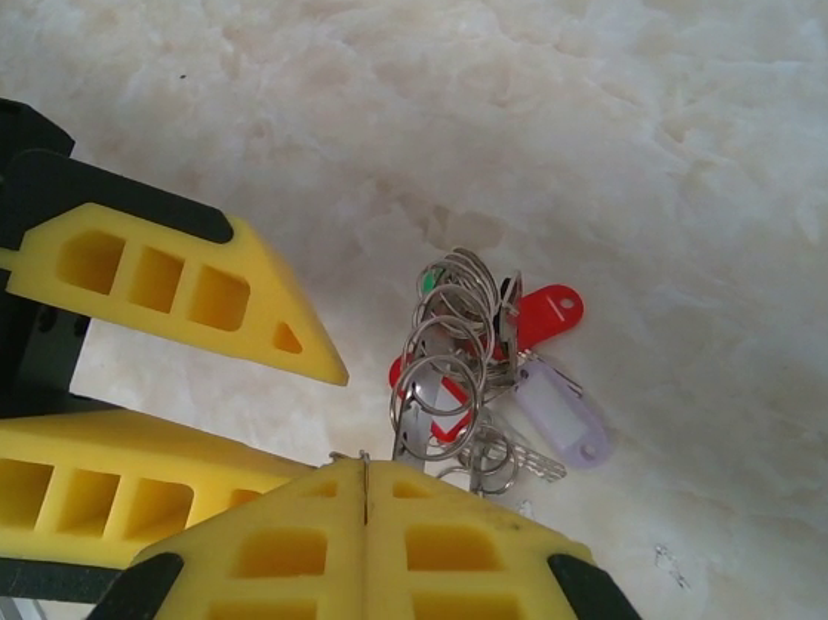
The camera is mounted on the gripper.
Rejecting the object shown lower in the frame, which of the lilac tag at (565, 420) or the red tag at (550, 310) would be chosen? the red tag
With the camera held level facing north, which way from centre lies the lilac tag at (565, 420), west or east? east
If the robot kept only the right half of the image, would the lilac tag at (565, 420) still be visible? yes
